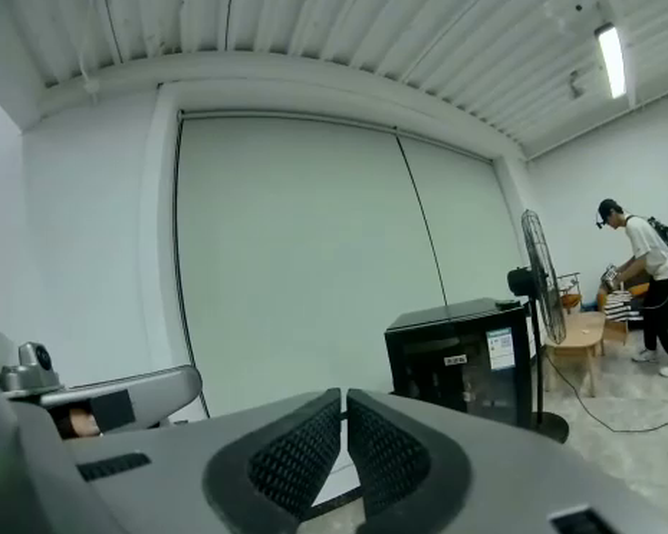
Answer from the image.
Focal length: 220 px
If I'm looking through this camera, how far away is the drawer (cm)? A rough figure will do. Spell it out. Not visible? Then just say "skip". skip
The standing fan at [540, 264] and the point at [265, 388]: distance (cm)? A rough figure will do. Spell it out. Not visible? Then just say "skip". One hundred sixty-six centimetres
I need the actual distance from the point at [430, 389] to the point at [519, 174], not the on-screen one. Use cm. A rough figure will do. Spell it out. Three hundred forty-five centimetres
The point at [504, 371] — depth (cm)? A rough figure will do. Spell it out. Forty-three centimetres
